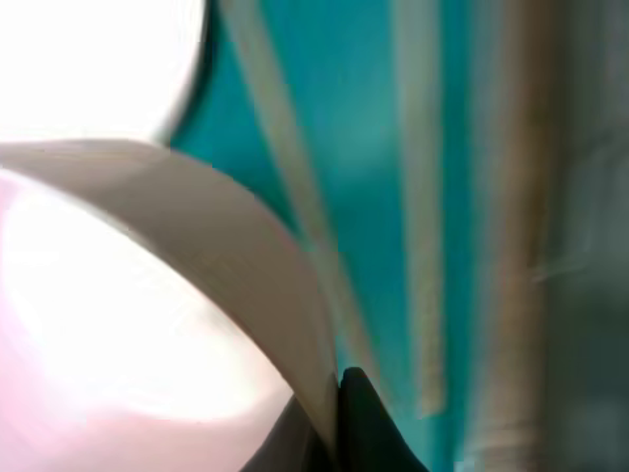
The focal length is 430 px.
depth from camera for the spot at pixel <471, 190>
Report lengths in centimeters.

17.9

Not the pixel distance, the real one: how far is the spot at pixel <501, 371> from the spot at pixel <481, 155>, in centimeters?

9.9

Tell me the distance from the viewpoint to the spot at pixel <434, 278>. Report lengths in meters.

0.188

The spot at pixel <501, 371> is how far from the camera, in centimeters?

19.2

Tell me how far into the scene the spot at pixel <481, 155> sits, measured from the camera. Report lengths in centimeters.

17.7

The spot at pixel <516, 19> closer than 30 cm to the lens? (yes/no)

Yes.

